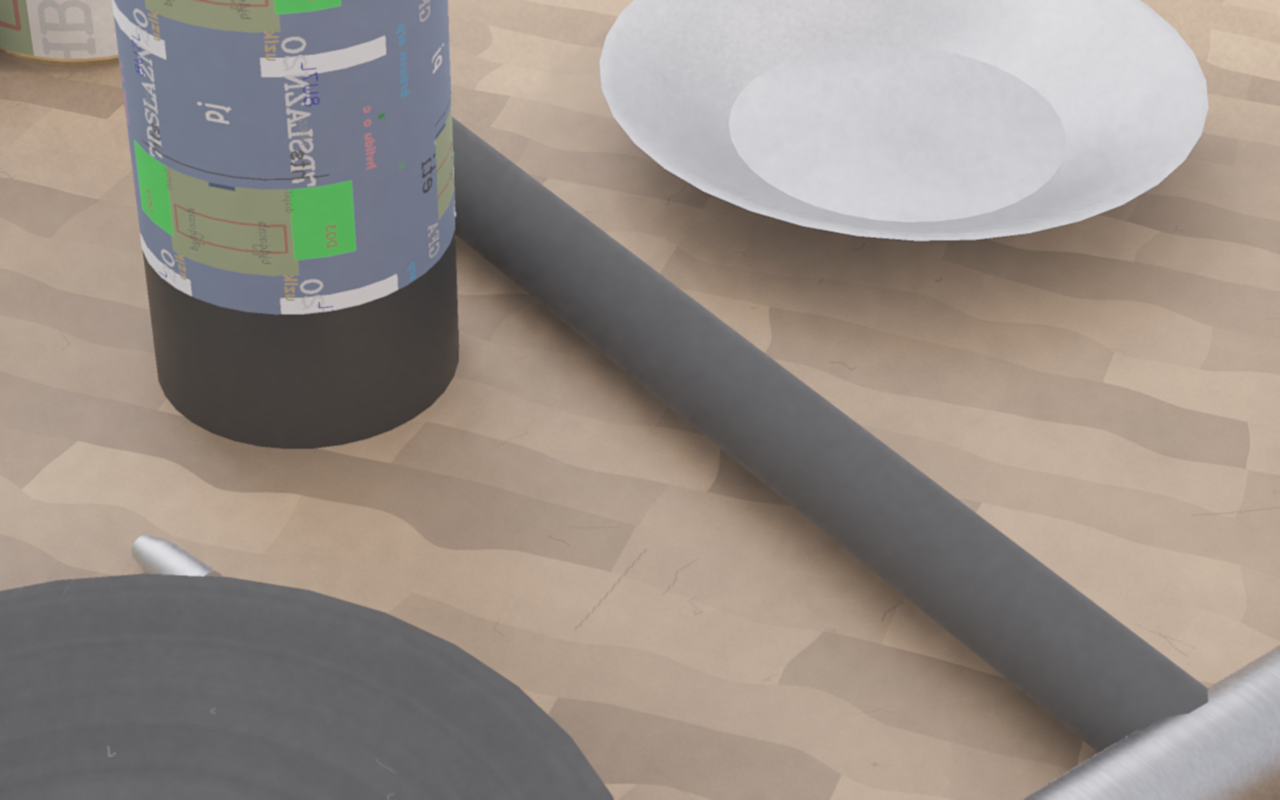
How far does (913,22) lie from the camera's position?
31.04 inches

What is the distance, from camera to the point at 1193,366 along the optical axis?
0.67 meters

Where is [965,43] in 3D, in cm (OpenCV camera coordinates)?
(9.7, -10.6, 78.3)

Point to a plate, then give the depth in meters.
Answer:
(908, 108), 0.756 meters

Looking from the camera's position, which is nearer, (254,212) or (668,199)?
(254,212)

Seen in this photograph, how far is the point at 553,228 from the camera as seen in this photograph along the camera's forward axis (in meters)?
0.67

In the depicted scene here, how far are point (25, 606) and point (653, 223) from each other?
0.739 feet

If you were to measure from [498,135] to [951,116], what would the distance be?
0.425ft

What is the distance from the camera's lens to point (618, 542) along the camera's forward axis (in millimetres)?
609

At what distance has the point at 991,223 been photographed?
0.70 meters

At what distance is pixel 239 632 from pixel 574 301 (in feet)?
0.46

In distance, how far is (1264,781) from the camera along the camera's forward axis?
1.726 feet

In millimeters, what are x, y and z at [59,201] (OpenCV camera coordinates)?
(-158, -54, 718)

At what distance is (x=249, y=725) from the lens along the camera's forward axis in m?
0.55

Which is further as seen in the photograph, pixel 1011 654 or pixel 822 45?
pixel 822 45

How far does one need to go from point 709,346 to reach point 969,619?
0.10 m

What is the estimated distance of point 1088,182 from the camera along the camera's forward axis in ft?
2.34

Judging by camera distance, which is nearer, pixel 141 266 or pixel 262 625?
pixel 262 625
